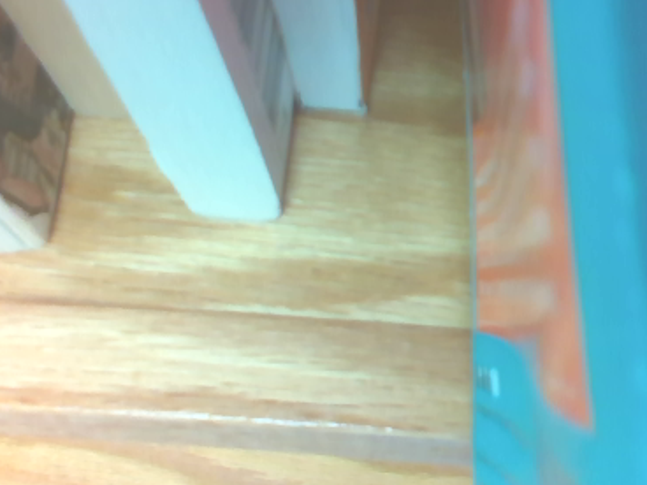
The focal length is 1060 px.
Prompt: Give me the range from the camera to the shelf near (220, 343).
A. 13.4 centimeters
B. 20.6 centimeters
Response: A

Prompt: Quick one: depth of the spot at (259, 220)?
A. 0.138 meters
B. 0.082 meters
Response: A

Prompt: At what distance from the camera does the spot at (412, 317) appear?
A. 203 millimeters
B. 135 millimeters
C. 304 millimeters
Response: B

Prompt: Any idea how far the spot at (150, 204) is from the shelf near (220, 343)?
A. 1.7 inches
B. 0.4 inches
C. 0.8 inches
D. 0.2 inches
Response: C

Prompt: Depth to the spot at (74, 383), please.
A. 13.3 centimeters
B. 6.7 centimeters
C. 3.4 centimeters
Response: A

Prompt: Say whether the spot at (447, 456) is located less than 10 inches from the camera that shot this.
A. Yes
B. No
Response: A

